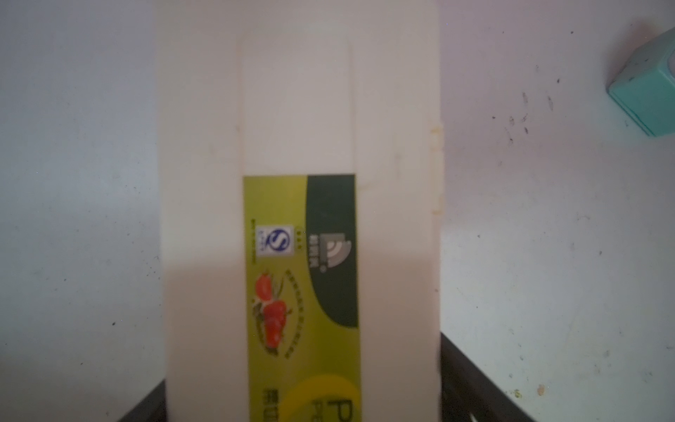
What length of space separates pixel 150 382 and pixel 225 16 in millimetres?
212

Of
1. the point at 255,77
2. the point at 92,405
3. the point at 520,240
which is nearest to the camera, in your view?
the point at 255,77

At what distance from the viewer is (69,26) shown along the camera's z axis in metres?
0.179

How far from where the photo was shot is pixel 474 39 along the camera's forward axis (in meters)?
0.213

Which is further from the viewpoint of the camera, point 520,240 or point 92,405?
point 520,240

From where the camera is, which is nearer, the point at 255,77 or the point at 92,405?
the point at 255,77

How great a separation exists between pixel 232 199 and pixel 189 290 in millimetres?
26

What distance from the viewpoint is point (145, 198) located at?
0.174m

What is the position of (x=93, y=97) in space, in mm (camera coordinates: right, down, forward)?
(-175, -79, 176)

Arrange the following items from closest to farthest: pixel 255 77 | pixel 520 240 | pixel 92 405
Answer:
pixel 255 77 → pixel 92 405 → pixel 520 240

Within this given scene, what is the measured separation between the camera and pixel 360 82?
64 mm

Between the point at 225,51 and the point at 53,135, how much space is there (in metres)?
0.203

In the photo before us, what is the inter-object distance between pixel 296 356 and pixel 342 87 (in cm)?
6.9

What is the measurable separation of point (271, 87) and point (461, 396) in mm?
96

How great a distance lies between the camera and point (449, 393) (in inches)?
2.81

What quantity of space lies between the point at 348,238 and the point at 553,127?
0.845 ft

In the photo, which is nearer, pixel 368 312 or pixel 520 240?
pixel 368 312

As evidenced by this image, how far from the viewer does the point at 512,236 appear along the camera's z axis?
20.0 centimetres

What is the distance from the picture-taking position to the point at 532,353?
0.193 metres

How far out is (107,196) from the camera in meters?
0.171

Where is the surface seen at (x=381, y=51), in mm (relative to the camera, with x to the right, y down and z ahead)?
(15, -40, 64)

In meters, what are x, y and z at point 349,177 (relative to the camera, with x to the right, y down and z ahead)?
(0.006, -0.008, 0.064)

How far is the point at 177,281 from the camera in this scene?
0.209ft
